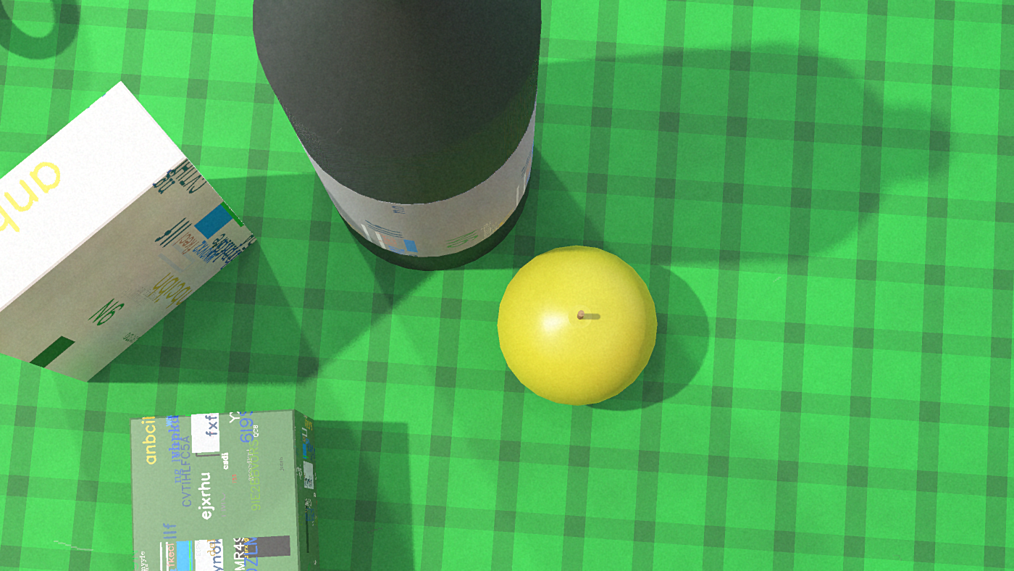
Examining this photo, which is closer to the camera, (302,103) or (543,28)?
(302,103)

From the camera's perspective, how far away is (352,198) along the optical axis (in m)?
0.609

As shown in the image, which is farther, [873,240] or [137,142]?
[873,240]

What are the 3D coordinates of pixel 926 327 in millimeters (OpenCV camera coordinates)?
(182, 18, 740)

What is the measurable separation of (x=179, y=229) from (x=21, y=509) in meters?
0.166

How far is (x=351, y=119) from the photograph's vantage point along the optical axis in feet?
1.649

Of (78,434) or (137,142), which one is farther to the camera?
(78,434)

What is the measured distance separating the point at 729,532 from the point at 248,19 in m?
0.307

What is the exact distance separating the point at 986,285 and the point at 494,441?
0.735ft

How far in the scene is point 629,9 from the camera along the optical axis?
760 mm

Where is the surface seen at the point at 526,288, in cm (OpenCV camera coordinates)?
(0.8, 0.1, 69.0)

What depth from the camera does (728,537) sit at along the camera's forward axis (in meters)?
0.728

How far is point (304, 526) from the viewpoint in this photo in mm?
679

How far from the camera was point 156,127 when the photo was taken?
58.1cm

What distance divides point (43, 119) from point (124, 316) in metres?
0.116

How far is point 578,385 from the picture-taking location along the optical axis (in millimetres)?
687

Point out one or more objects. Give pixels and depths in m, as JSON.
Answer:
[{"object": "box", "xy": [104, 238], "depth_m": 0.589}]

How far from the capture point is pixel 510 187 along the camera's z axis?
646mm
